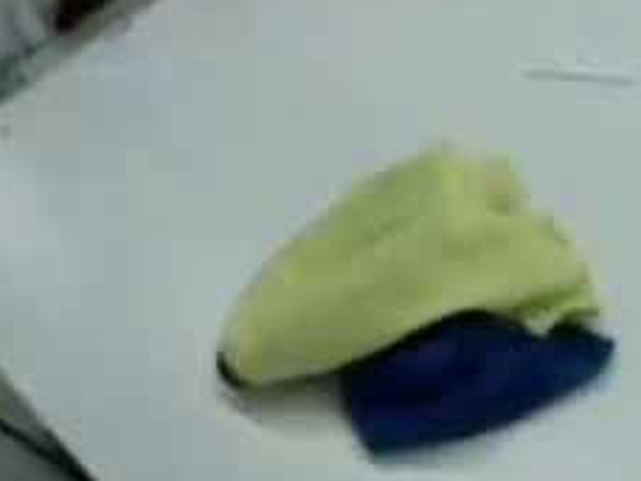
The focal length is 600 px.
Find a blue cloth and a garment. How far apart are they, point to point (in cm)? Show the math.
Blue cloth: pixel (473, 372), depth ≈ 31.5 cm
Garment: pixel (442, 237), depth ≈ 34.5 cm
Gap in the image plane ≈ 7.5 cm
Depth gap = 34.5 - 31.5 = 3.0 cm
Distance = sqrt(gap in the image plane^2 + depth gap^2) = sqrt(7.5^2 + 3.0^2) = 8.1 cm
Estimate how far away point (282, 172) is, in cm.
63.6
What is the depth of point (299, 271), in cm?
42.0
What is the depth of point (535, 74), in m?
0.620
